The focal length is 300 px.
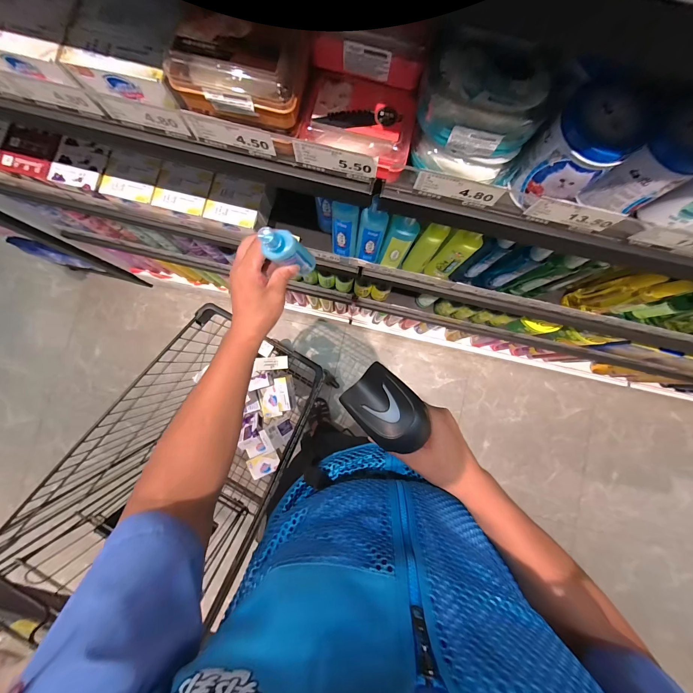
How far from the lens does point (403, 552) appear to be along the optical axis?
0.265m

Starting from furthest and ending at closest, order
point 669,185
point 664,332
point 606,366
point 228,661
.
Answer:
point 606,366
point 664,332
point 669,185
point 228,661

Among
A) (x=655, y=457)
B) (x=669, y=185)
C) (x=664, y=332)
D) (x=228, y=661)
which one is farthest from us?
(x=655, y=457)

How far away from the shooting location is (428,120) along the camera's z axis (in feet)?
0.928

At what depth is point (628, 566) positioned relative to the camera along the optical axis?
1.216m

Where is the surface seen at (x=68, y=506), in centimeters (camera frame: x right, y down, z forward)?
(-60.7, 34.9, 64.7)

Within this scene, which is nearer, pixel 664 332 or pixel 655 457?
pixel 664 332

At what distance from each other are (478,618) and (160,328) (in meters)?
1.453

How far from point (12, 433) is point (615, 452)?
2553mm

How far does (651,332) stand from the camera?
1.944 ft

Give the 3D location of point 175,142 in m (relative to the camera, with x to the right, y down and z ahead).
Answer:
(-0.198, -0.237, 0.344)

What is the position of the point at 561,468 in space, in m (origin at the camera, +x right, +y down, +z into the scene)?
(0.924, 0.524, 1.272)

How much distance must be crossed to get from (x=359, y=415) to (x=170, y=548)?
212mm

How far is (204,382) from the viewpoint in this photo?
0.371 meters

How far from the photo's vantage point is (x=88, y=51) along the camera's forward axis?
0.907 ft

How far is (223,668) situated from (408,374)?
1.192 meters

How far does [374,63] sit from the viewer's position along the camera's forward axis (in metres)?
0.278

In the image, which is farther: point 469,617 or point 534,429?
point 534,429

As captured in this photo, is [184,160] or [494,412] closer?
[184,160]

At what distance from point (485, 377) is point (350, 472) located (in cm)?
108.1

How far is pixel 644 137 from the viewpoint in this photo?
252mm

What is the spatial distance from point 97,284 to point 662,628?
2636 mm

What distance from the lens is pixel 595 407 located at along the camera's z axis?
4.319 feet
